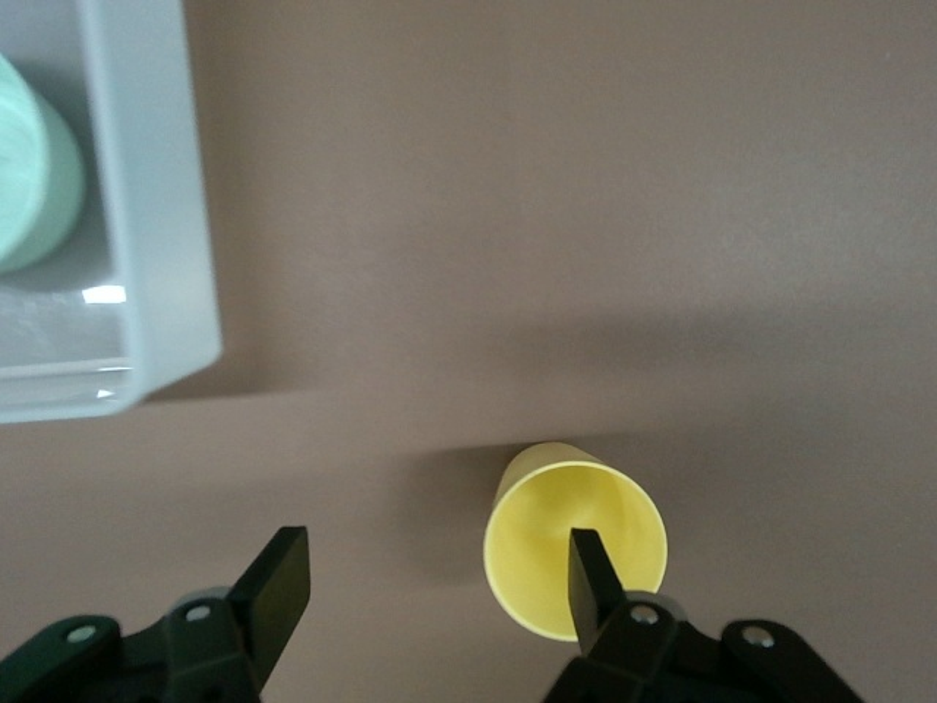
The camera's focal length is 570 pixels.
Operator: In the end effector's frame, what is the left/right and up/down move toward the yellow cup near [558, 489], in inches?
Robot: Move the gripper 2.2 inches right and 0.9 inches down.
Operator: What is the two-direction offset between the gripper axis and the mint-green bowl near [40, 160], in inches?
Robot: It's 7.5 inches left and 5.7 inches up.
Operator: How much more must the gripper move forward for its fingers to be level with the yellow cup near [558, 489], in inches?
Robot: That'd be 5.7 inches.
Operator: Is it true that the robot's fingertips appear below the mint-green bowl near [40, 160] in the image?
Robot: Yes.
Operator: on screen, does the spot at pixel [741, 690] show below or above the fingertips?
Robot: The spot at pixel [741, 690] appears below the fingertips in the picture.
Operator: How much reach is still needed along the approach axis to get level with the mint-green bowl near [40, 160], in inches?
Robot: Approx. 4.2 inches.
